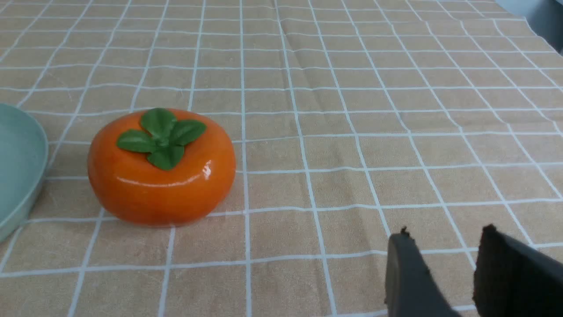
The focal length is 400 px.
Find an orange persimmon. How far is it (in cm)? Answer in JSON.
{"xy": [160, 176], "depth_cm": 22.8}
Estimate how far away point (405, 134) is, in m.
0.352
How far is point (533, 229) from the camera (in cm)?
28.0
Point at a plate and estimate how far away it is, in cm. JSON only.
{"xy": [22, 149], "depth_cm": 30.2}
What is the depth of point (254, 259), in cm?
25.0
